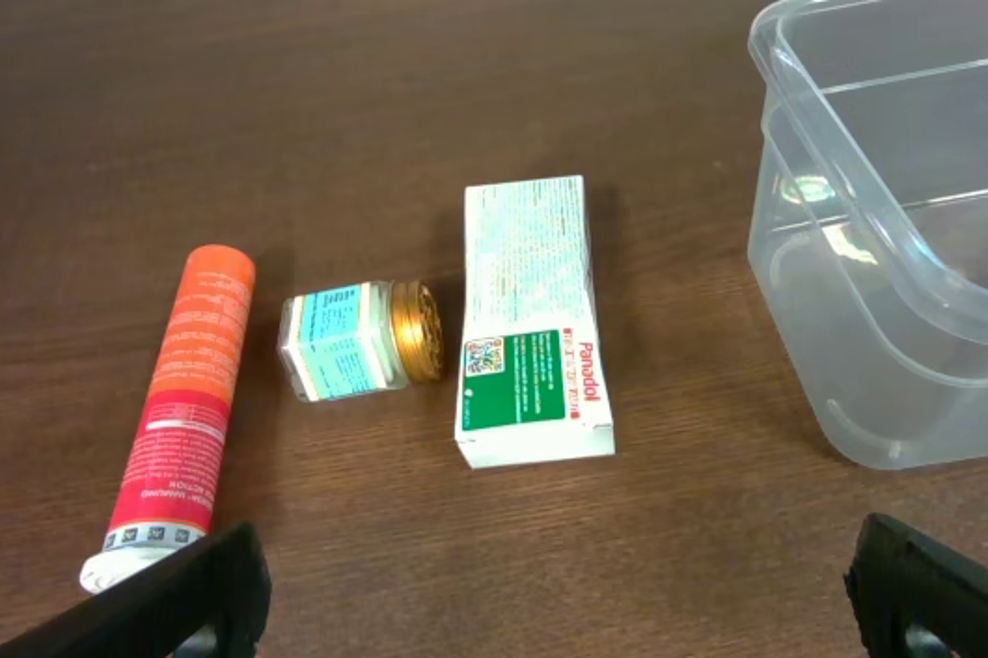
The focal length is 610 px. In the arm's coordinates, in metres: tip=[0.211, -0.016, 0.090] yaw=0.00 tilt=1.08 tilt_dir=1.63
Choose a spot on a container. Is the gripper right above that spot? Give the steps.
Container: pixel (955, 235)
Going straight down, the gripper lands at: (593, 653)
Offset right in the picture ≈ 0.157 m
Offset up in the picture ≈ 0.158 m
Picture right, in the arm's axes = (cos(yaw), sin(yaw)) = (cos(0.00), sin(0.00)) = (1.000, 0.000)
Picture up, in the arm's axes = (-sin(yaw), cos(yaw)) = (0.000, 1.000)
Move = offset right × picture right + offset up × picture up = 0.157 × (1.000, 0.000) + 0.158 × (0.000, 1.000) = (0.157, 0.158) m
New position = tip + move = (0.211, -0.016) + (0.157, 0.158) = (0.368, 0.142) m
Length of the move = √(0.157² + 0.158²) = 0.223 m
Lined up (within 0.02 m)? 0.223 ≥ 0.02, so no
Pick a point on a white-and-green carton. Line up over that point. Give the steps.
White-and-green carton: pixel (532, 412)
Going straight down, the gripper lands at: (593, 653)
Offset right in the picture ≈ -0.018 m
Offset up in the picture ≈ 0.067 m
Picture right, in the arm's axes = (cos(yaw), sin(yaw)) = (cos(0.00), sin(0.00)) = (1.000, 0.000)
Picture up, in the arm's axes = (-sin(yaw), cos(yaw)) = (0.000, 1.000)
Move = offset right × picture right + offset up × picture up = -0.018 × (1.000, 0.000) + 0.067 × (0.000, 1.000) = (-0.018, 0.067) m
New position = tip + move = (0.211, -0.016) + (-0.018, 0.067) = (0.193, 0.051) m
Length of the move = √((-0.018)² + 0.067²) = 0.069 m
Already lined up (within 0.02 m)? 0.069 ≥ 0.02, so no
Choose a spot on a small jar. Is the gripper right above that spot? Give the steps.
Small jar: pixel (362, 332)
Going straight down, the gripper lands at: (593, 653)
Offset right in the picture ≈ -0.078 m
Offset up in the picture ≈ 0.096 m
Picture right, in the arm's axes = (cos(yaw), sin(yaw)) = (cos(0.00), sin(0.00)) = (1.000, 0.000)
Picture up, in the arm's axes = (-sin(yaw), cos(yaw)) = (0.000, 1.000)
Move = offset right × picture right + offset up × picture up = -0.078 × (1.000, 0.000) + 0.096 × (0.000, 1.000) = (-0.078, 0.096) m
New position = tip + move = (0.211, -0.016) + (-0.078, 0.096) = (0.133, 0.080) m
Length of the move = √((-0.078)² + 0.096²) = 0.124 m
Lined up (within 0.02 m)? 0.124 ≥ 0.02, so no
